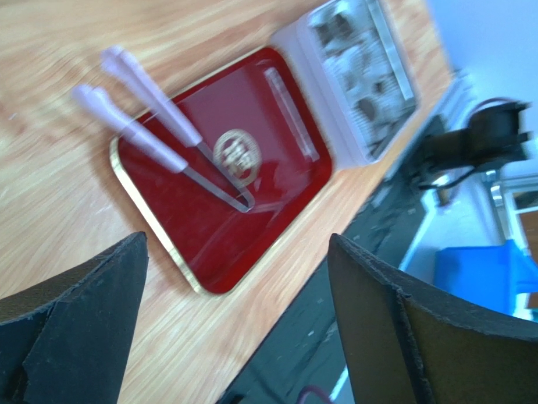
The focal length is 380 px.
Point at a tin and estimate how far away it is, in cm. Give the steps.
Location: (364, 72)
Opposite edges: (318, 7), (390, 145)
Span in the image = √((390 - 318)² + (145 - 7)²) = 156 px
Real span ≈ 19.2 cm
Distance from the camera = focal length × real span / span in the image = 380 × 19.2 / 156 = 46.8 cm
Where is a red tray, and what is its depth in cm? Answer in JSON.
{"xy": [255, 211], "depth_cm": 37.9}
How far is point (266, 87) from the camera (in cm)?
41.1
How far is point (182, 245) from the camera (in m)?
0.323
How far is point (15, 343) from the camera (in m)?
0.060
